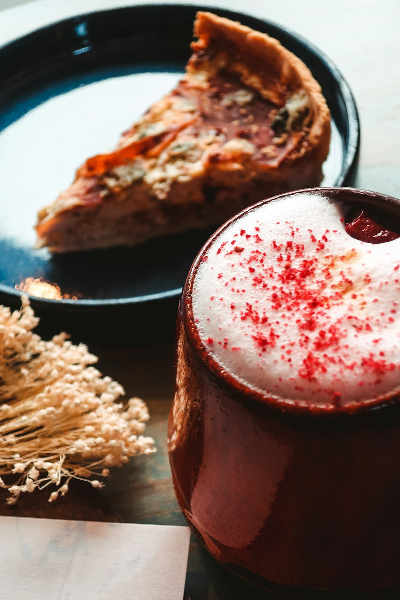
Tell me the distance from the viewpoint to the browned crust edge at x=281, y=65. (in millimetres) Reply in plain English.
334 mm or so.
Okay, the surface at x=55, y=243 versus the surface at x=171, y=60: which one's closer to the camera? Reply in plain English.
Should be the surface at x=55, y=243.
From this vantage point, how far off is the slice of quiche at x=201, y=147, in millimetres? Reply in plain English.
331 mm.
